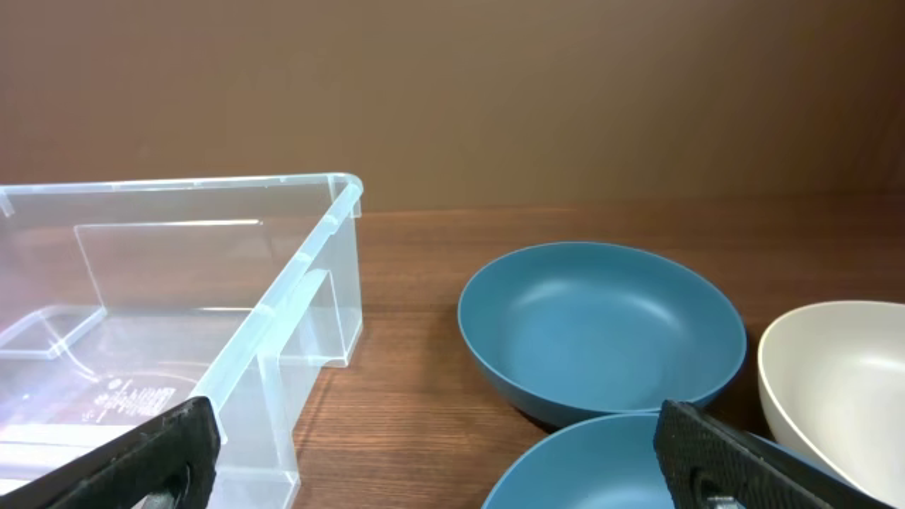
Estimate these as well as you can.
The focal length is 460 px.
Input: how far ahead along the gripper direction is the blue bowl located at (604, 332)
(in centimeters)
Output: About 25.2 centimeters
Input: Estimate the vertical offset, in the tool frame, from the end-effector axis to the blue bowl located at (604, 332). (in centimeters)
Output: 15.0 centimeters down
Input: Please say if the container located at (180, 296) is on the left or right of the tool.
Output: Left
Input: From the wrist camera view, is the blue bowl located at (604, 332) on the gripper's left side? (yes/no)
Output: No
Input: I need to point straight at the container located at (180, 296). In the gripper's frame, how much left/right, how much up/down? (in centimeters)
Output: 26.4 centimeters left, then 15.2 centimeters down
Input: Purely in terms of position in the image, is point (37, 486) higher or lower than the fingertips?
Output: Lower
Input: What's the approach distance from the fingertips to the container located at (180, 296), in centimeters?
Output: About 31.4 centimeters
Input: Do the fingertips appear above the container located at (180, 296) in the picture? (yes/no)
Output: No
